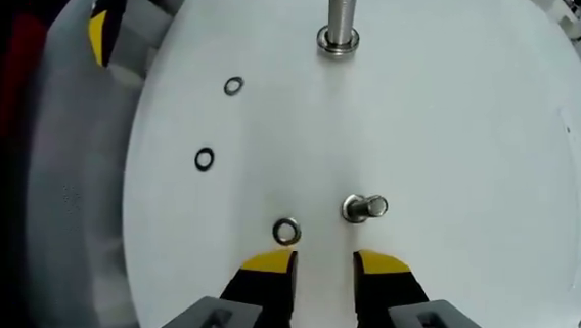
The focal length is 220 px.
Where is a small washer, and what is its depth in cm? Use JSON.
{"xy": [289, 221], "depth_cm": 13.9}
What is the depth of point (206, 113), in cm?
16.2
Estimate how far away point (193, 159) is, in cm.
15.2
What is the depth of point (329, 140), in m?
0.153
